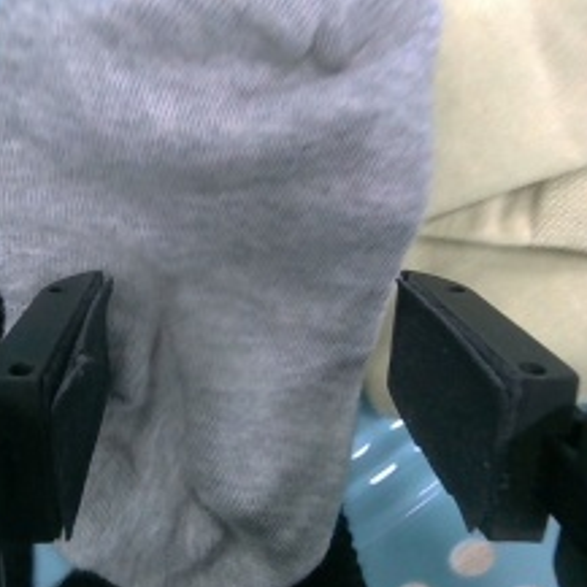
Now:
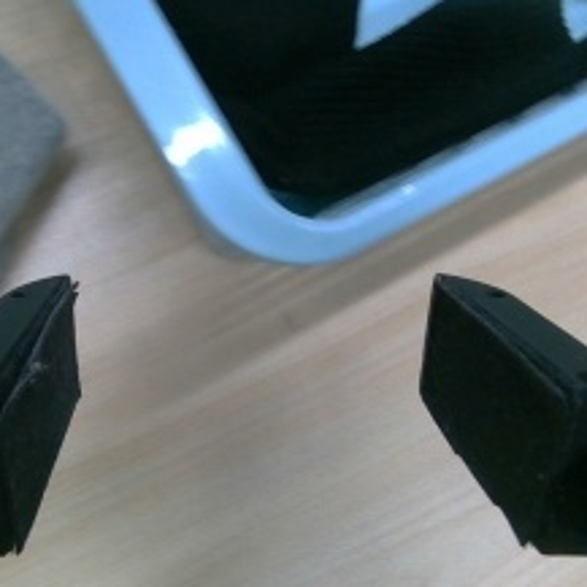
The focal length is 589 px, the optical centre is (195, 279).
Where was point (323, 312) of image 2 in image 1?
out of view
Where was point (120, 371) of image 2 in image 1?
out of view
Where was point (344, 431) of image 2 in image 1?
out of view
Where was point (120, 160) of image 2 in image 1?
out of view
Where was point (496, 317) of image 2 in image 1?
on the gripper
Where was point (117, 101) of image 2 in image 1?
out of view
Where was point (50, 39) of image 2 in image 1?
out of view
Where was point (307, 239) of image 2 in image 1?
out of view
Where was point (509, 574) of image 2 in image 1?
out of view
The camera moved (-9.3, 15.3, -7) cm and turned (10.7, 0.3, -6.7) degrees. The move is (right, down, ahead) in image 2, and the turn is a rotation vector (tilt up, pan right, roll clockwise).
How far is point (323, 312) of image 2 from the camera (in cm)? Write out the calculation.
Same point in image 1: out of view, so can't triangulate
Depth ≈ 17.7 cm
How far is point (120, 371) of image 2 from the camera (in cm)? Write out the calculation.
Same point in image 1: out of view, so can't triangulate
Depth ≈ 16.7 cm
